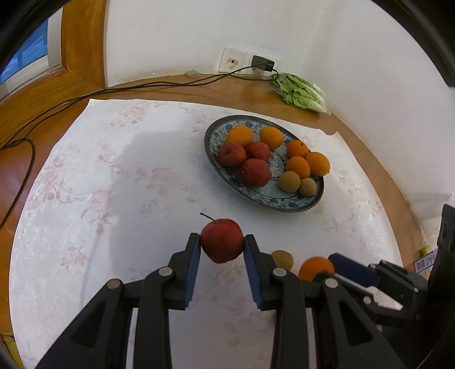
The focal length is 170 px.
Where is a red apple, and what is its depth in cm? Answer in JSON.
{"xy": [222, 241], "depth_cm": 10.8}
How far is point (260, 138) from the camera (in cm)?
23.8
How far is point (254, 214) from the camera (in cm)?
18.2
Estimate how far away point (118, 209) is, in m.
0.148
